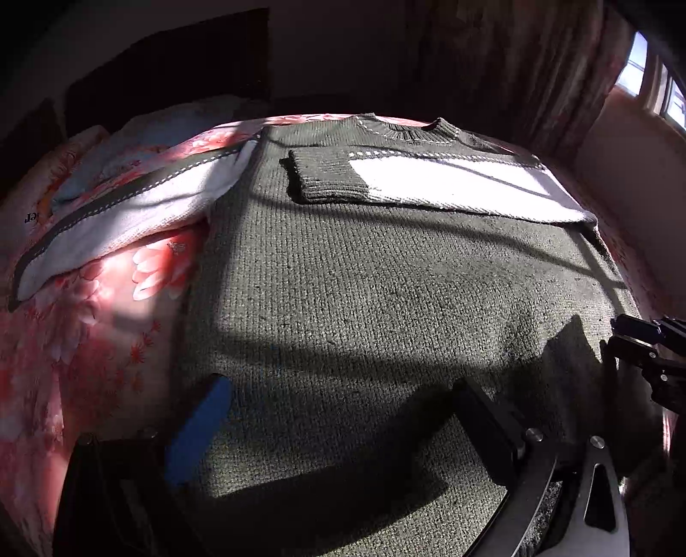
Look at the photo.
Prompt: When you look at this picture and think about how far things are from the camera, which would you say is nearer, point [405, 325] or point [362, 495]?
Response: point [362, 495]

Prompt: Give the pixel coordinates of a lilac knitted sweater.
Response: no lilac knitted sweater in view

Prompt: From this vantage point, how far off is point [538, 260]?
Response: approximately 16.7 centimetres

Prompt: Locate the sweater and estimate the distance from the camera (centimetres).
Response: [386, 291], 14.1 centimetres

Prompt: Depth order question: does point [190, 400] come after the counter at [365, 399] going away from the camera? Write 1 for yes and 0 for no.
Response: no counter in this image

